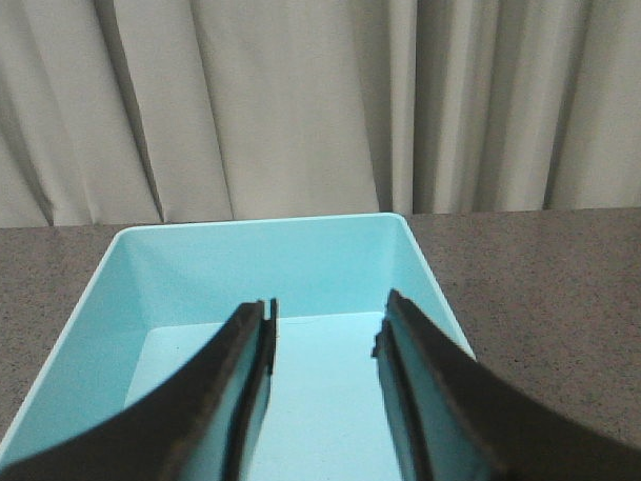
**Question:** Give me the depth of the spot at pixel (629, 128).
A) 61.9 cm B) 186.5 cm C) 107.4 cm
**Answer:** A

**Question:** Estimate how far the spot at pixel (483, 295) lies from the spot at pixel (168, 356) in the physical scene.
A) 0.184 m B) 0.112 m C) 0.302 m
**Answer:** C

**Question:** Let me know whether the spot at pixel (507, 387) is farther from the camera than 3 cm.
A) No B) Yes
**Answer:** B

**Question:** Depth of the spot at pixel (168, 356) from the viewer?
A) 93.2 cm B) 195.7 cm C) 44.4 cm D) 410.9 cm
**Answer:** C

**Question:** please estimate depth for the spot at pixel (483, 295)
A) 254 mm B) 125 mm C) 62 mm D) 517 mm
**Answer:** D

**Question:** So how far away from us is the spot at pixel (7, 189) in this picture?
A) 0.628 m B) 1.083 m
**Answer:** A

